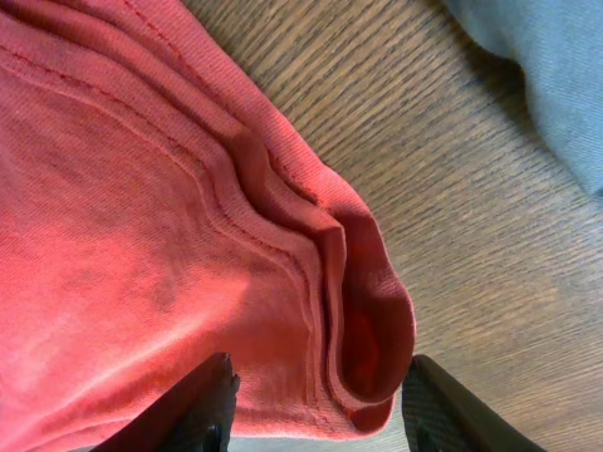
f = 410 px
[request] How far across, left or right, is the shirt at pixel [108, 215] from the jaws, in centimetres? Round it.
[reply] left: 6 cm
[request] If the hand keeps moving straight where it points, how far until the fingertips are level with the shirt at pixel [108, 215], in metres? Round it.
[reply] around 0.04 m
